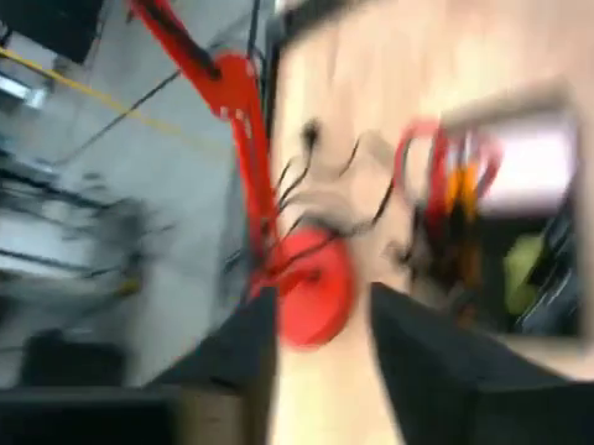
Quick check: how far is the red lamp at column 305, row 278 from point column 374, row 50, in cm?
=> 33.6
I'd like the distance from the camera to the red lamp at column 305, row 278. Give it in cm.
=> 46.1
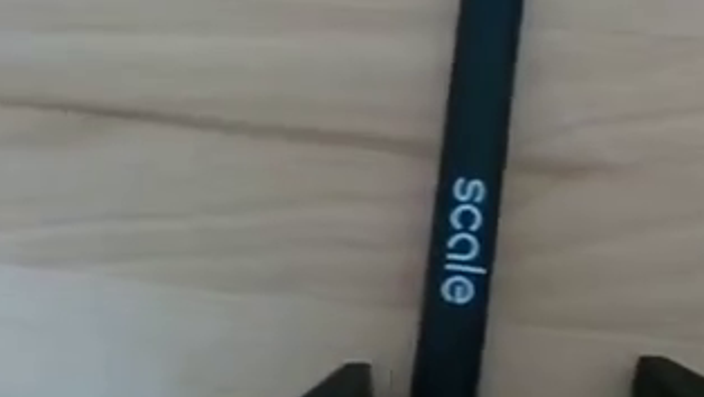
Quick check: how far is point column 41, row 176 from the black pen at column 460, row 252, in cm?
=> 6.6
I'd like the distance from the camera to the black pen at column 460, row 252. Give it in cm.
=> 9.4
